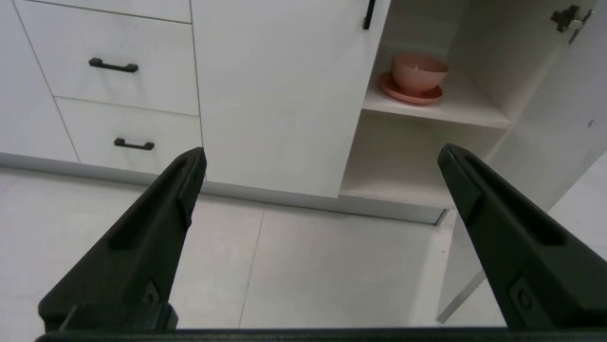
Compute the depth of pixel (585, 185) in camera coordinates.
58.5cm
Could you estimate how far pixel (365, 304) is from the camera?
78.5cm
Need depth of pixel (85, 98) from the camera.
75.9cm
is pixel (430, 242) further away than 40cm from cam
Yes
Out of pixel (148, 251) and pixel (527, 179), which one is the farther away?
Pixel (527, 179)
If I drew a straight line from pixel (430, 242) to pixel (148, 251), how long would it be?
98.8cm
